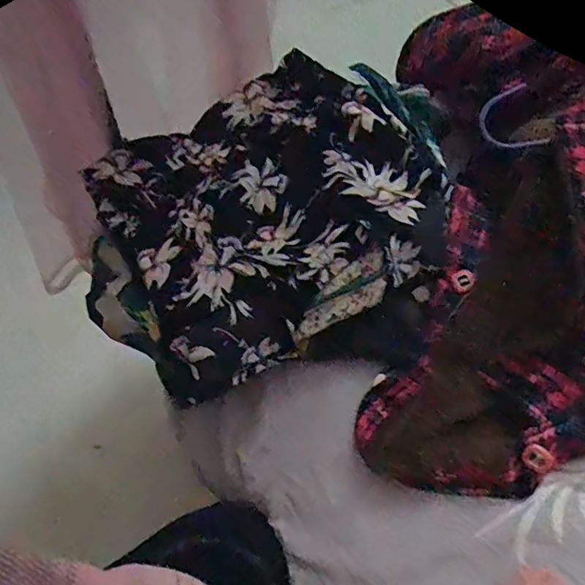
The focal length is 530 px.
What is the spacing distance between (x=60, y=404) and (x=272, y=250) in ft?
1.671

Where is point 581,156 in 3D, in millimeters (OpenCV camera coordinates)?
(235, -110, 431)

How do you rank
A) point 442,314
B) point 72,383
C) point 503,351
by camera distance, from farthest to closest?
point 72,383, point 442,314, point 503,351

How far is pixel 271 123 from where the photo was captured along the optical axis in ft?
1.895

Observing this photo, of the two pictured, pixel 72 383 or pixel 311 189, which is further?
pixel 72 383

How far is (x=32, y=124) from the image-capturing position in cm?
39.7

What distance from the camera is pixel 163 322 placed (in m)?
0.490

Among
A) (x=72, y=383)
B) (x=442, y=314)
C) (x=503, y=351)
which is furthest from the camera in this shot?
(x=72, y=383)

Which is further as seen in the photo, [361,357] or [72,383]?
[72,383]

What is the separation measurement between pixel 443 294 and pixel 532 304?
0.080 metres

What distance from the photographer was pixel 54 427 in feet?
2.731

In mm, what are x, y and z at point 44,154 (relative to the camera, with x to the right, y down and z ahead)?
(-220, -122, 471)

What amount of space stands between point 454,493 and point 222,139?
0.414 m

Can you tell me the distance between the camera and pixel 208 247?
0.497 metres

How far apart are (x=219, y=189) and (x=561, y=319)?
1.103 ft

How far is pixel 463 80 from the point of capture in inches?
26.64

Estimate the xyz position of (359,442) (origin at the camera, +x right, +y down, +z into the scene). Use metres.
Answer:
(0.060, 0.134, 0.474)

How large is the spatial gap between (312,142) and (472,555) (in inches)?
16.16

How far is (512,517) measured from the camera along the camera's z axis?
0.435 m

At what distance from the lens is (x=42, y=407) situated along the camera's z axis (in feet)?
2.638

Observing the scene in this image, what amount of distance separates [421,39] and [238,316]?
0.529 meters

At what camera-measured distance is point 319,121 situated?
1.889 feet
